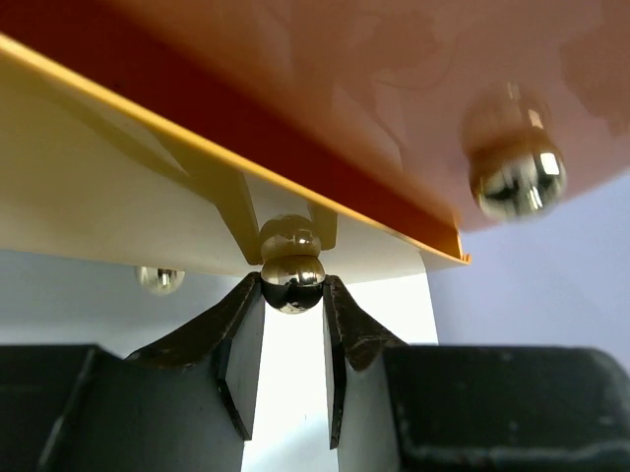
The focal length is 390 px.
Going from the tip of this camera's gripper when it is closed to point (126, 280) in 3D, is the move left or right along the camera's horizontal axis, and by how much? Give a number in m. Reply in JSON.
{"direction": "left", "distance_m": 0.102}

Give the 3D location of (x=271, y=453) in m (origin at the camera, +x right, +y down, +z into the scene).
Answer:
(-0.028, 0.167, 0.299)

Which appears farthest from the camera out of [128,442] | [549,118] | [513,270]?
[513,270]

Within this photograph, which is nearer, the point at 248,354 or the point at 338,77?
the point at 338,77

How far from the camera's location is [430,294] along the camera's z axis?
0.755m

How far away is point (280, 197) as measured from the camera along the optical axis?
0.284ft

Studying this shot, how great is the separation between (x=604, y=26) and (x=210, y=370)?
89 millimetres

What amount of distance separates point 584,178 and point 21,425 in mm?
161

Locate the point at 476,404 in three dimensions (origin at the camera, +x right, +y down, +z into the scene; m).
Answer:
(0.014, 0.013, 0.031)

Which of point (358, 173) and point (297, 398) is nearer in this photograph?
point (358, 173)

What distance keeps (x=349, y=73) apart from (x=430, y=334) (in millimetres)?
666

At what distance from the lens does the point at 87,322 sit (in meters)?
0.205

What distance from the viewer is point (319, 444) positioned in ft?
1.156

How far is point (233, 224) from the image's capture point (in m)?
0.102

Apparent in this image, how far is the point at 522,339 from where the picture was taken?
66.8 cm

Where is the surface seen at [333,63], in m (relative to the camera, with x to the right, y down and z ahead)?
(0.004, -0.031, 0.067)

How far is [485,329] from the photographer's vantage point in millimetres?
700

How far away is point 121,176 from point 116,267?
17.4 cm

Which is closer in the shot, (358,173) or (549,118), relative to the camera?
(549,118)

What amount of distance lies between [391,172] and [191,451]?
0.285 ft

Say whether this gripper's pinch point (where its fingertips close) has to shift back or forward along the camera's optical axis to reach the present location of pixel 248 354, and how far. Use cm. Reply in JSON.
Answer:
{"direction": "back", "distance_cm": 4.6}

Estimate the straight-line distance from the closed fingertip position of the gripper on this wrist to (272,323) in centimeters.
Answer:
19.0

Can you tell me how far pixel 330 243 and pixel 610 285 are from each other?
0.675 m

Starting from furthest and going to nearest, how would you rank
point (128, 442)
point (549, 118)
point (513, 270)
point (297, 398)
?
1. point (513, 270)
2. point (297, 398)
3. point (549, 118)
4. point (128, 442)

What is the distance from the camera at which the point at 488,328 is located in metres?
0.698

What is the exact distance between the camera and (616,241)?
0.606 m

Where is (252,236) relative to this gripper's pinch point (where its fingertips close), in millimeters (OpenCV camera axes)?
(-11, -18, -35)
